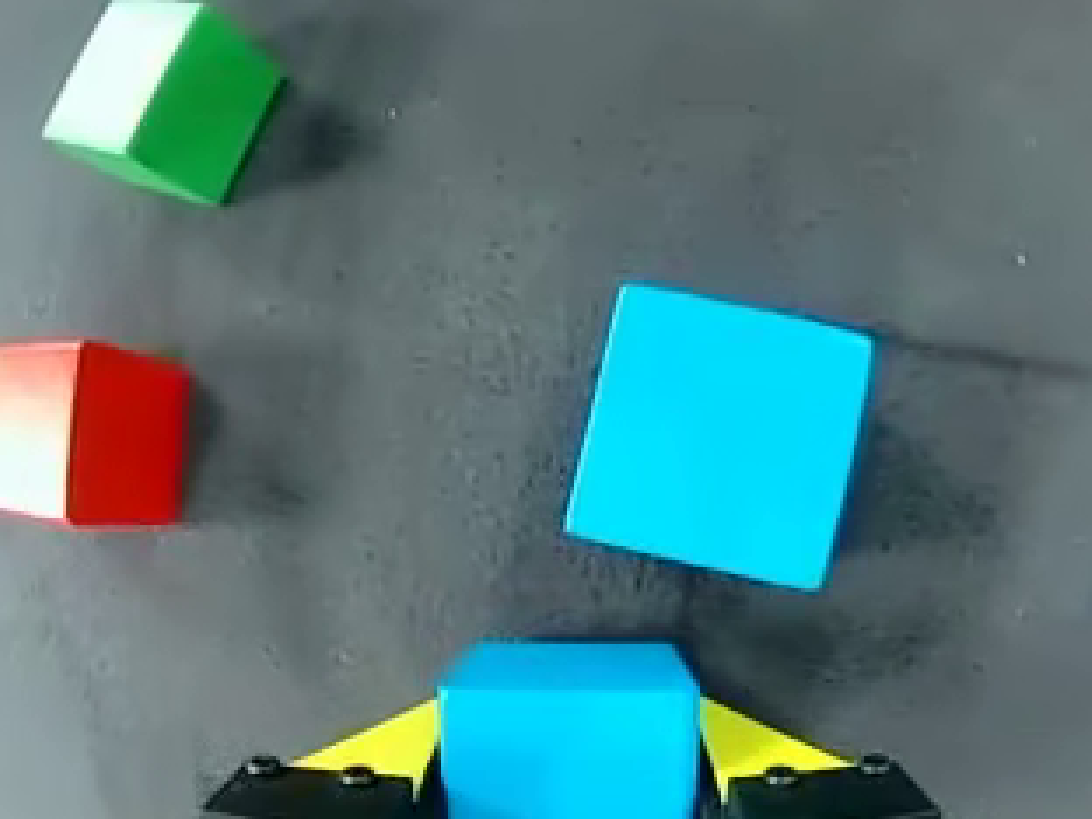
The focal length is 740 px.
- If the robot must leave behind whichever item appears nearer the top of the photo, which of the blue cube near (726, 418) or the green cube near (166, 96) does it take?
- The blue cube
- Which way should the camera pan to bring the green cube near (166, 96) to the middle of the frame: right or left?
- Left
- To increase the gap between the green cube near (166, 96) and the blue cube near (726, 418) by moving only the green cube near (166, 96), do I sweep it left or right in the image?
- Left
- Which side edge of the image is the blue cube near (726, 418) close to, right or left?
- Right
